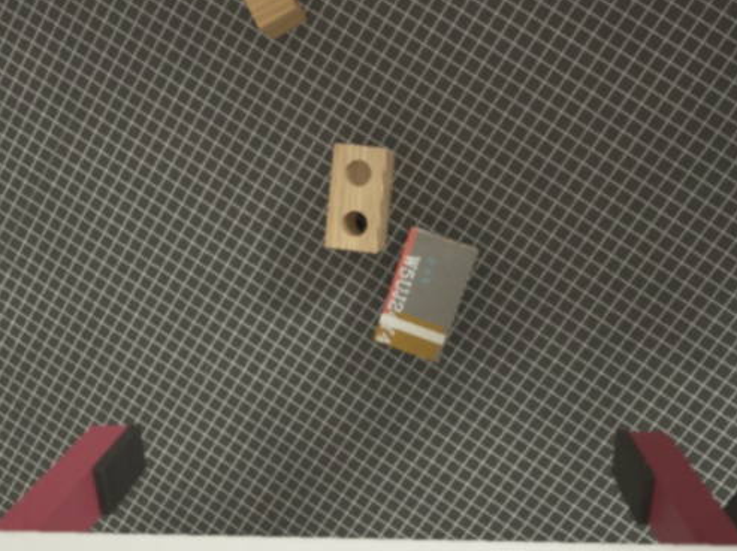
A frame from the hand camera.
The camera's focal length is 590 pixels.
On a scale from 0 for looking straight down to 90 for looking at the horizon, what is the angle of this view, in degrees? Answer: Around 11 deg.
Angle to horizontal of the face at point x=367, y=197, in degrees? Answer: Around 0 deg.
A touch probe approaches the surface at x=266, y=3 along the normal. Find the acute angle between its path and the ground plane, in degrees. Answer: Around 90 deg.
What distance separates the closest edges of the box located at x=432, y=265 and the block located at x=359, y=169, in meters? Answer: Around 0.016m.
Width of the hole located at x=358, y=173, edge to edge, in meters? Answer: Around 0.018m.
